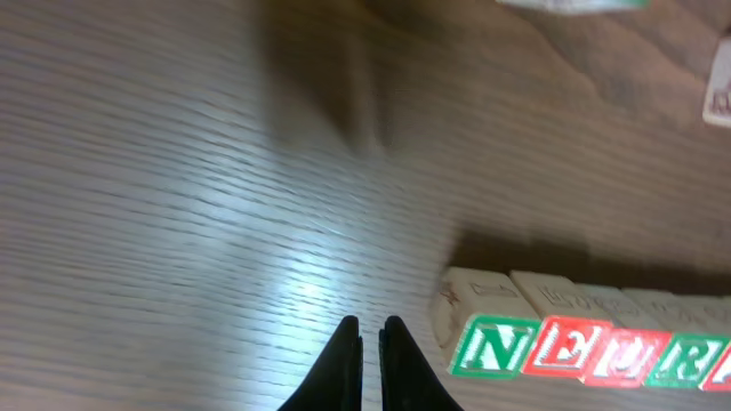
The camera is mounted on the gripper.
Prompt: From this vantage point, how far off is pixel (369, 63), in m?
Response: The camera is 0.121 metres from pixel (369, 63).

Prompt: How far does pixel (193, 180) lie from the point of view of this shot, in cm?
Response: Approximately 12.8 centimetres.

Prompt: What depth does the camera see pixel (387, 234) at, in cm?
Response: About 14.7 centimetres.

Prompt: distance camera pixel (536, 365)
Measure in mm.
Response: Approximately 139 millimetres.

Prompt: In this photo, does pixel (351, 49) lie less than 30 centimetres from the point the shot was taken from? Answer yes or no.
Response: Yes.

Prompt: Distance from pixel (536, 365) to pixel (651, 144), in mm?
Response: ~99 millimetres

